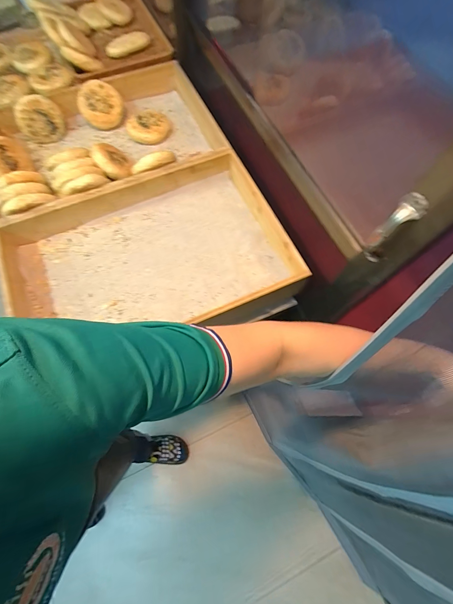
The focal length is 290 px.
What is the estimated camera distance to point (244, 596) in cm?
114.0

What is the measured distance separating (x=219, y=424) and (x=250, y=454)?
19.1 centimetres

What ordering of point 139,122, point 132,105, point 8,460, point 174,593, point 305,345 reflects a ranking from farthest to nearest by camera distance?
1. point 174,593
2. point 132,105
3. point 139,122
4. point 305,345
5. point 8,460

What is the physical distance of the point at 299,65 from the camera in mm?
956

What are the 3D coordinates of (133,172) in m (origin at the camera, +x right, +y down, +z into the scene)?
(-0.237, -0.331, 0.743)

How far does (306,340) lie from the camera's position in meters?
0.34

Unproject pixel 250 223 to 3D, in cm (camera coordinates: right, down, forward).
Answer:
(6.5, -21.0, 77.6)

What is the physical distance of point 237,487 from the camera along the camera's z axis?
1.28 m

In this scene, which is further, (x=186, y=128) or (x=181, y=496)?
(x=181, y=496)

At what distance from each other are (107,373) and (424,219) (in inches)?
16.30

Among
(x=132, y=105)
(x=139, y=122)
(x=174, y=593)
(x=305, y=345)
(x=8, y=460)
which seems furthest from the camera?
(x=174, y=593)

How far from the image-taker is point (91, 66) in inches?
35.24

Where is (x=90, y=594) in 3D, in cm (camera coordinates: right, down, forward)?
(-52.9, 114.0, 112.6)

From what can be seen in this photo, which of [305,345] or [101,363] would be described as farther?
[305,345]

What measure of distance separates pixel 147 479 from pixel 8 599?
1271mm

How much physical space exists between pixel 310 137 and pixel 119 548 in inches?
65.46

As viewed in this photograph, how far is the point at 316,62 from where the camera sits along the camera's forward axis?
933 mm

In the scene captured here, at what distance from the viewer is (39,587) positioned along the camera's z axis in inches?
8.56

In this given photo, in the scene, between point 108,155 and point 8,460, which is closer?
point 8,460

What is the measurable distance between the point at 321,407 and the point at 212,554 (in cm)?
100.7

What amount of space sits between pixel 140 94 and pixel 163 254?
2.048 feet

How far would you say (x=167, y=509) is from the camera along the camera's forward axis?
4.128 feet

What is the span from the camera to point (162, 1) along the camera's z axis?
3.534 feet
